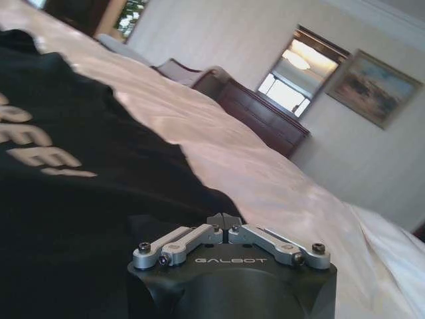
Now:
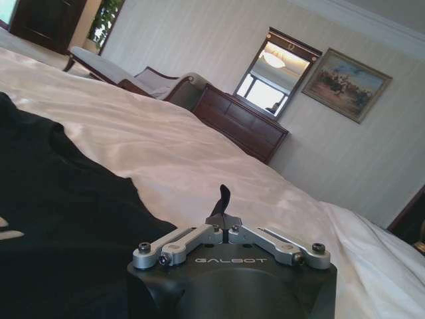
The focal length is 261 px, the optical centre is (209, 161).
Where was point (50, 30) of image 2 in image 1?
[79, 17]
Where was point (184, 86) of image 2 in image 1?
[207, 79]
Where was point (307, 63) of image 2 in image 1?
[334, 64]
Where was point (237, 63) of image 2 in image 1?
[262, 60]
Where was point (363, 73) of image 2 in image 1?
[392, 77]
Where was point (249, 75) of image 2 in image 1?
[270, 74]
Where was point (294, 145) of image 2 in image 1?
[314, 146]
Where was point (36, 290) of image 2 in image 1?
[115, 225]
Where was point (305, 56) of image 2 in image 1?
[333, 57]
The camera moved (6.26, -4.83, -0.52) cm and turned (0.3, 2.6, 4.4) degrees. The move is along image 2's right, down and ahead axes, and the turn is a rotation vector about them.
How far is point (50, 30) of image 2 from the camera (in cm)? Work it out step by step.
Match in image 1: (79, 17)
Lens distortion: small
Without the rotation = (79, 17) rotated by (-0.3, -2.6, -4.4) degrees = (53, 26)
Parallax in y = 26 - 30 = -4 px, too small to triangulate
Estimated depth ≈ 411.6 cm
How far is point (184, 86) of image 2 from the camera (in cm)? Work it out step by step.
Match in image 1: (207, 79)
Lens distortion: small
Without the rotation = (207, 79) rotated by (-0.3, -2.6, -4.4) degrees = (189, 81)
Parallax in x = 189 - 184 = 5 px, too small to triangulate
Estimated depth ≈ 295.1 cm
